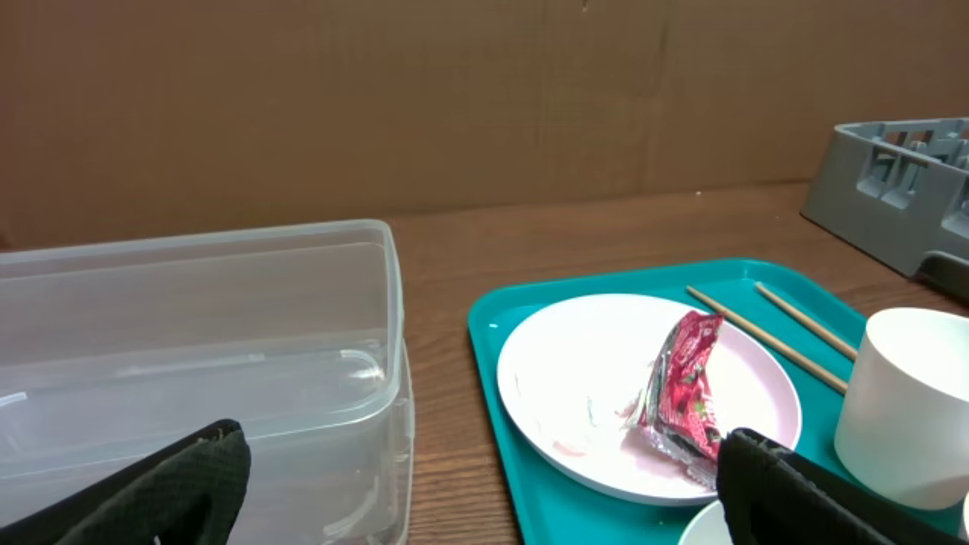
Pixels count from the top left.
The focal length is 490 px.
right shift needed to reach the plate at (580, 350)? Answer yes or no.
yes
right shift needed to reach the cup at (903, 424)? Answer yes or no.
yes
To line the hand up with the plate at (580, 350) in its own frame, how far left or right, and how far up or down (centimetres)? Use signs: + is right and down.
(7.0, 13.8)
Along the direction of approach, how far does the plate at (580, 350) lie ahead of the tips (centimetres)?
23.0
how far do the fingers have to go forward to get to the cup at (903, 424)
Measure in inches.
4.3
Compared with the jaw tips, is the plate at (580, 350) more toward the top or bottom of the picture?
top
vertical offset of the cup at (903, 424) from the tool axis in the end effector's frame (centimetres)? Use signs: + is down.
9.6
